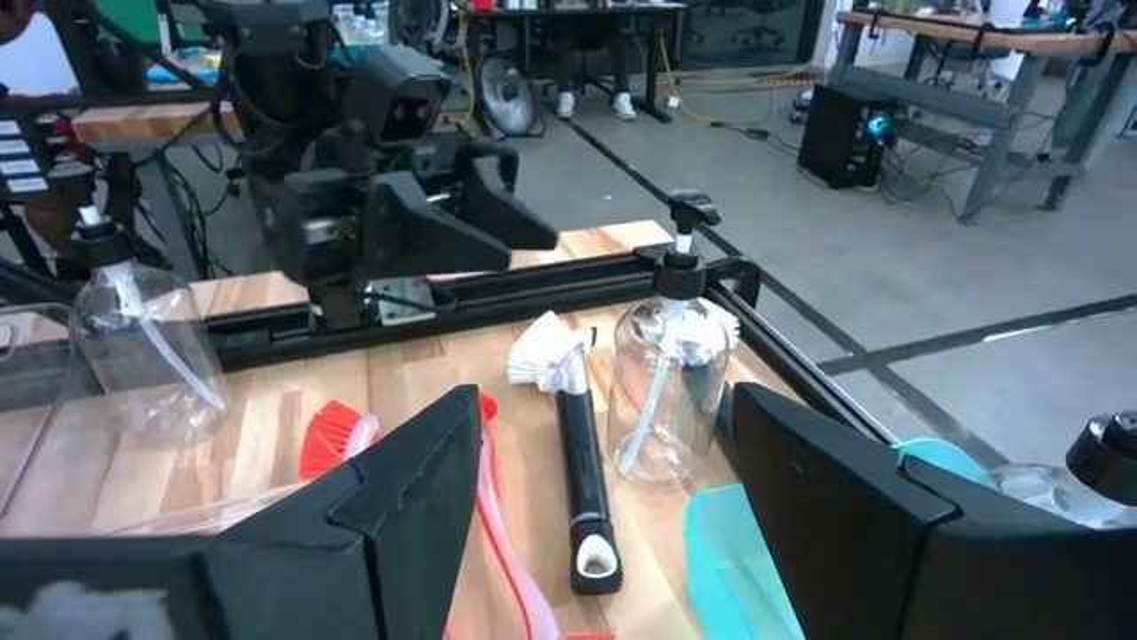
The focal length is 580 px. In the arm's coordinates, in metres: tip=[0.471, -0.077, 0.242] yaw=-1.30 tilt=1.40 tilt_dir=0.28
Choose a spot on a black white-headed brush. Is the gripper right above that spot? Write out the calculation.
Black white-headed brush: pixel (578, 466)
Where the gripper would land: below the picture
Error right in the picture ≈ -0.011 m
Error up in the picture ≈ 0.201 m
Picture right, in the arm's axes = (cos(yaw), sin(yaw)) = (cos(-1.30), sin(-1.30)) = (0.267, -0.964)
Picture up, in the arm's axes = (-sin(yaw), cos(yaw)) = (0.964, 0.267)
Move = error right × picture right + error up × picture up = -0.011 × (0.267, -0.964) + 0.201 × (0.964, 0.267) = (0.191, 0.064) m
Target = tip + move = (0.471, -0.077) + (0.191, 0.064) = (0.662, -0.013) m
Distance to move = √(0.191² + 0.064²) = 0.201 m
Lined up (within 0.02 m)? 0.201 ≥ 0.02, so no
